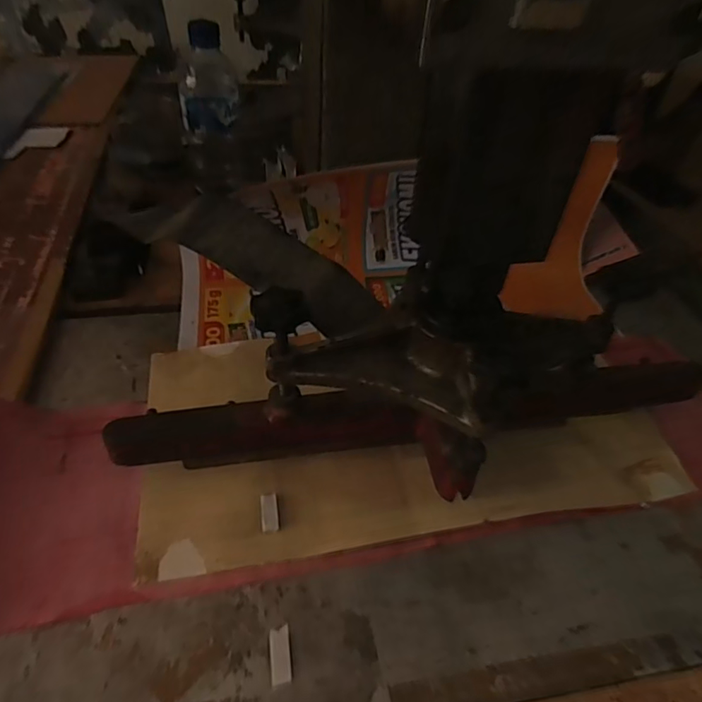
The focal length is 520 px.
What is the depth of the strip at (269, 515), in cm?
39.0
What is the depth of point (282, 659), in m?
0.328
